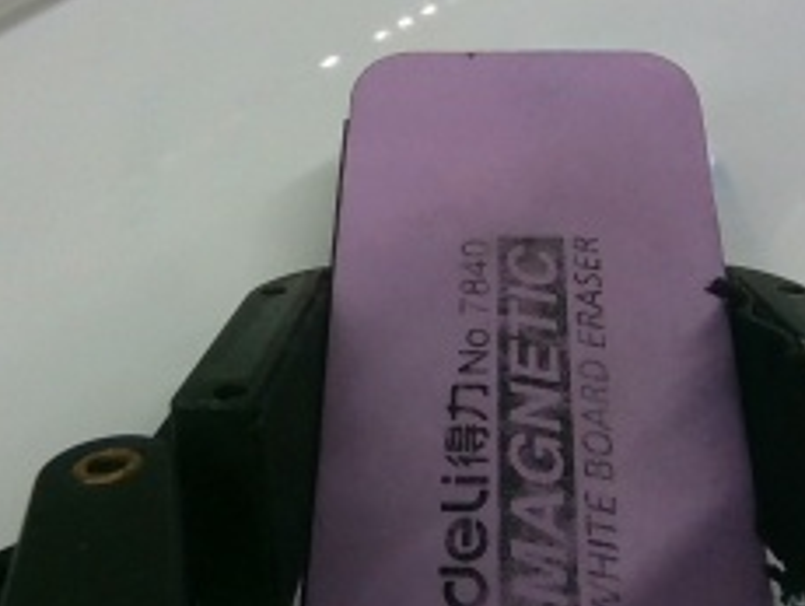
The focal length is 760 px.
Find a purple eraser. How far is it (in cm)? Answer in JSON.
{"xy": [537, 572], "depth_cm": 7.5}
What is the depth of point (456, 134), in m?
0.097
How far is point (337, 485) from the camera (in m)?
0.079
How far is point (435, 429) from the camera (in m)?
0.081
